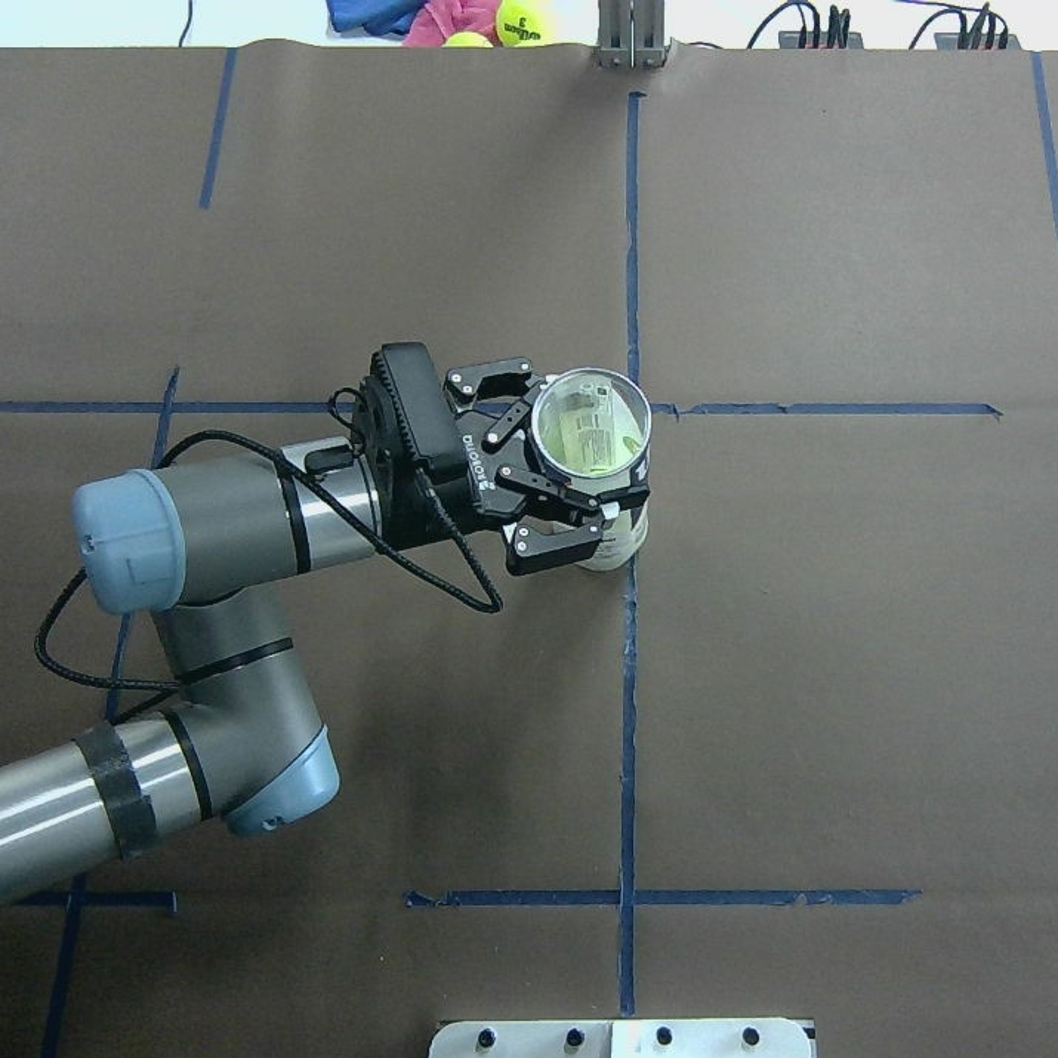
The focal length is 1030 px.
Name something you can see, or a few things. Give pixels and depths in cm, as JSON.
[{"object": "blue cloth in background", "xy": [346, 18], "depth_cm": 117.6}, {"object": "pink cloth in background", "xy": [440, 19], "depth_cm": 115.9}, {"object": "grey metal post", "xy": [631, 33], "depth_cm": 99.1}, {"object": "background yellow tennis ball", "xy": [517, 22], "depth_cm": 112.2}, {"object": "background black cables", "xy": [838, 33], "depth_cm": 110.6}]
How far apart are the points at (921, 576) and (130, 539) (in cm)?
58.2
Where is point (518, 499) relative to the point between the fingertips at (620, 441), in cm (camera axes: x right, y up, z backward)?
-6.2, -4.1, 5.5
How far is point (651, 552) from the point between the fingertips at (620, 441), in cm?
17.2
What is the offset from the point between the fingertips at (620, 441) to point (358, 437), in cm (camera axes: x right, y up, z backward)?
-14.4, -0.8, 11.6
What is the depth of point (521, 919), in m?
0.75
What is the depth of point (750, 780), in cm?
79.0
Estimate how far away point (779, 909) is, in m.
0.76
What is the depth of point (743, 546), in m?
0.85
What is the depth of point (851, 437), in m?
0.89
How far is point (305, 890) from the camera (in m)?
0.76
